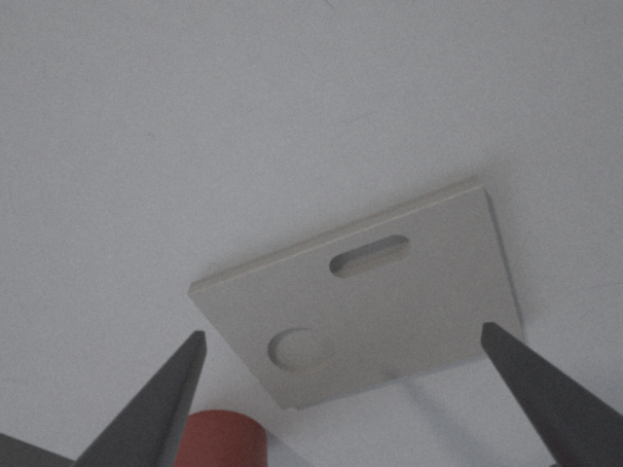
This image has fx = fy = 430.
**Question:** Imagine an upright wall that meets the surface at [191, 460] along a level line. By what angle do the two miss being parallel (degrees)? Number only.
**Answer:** 7

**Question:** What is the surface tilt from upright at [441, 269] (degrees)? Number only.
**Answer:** 90

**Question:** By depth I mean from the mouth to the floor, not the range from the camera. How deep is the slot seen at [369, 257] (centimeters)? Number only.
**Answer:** 0.5

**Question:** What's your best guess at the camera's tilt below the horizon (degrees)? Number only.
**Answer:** 56

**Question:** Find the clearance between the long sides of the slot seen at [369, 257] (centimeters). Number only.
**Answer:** 1.2

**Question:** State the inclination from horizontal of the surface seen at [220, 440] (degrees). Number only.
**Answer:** 83

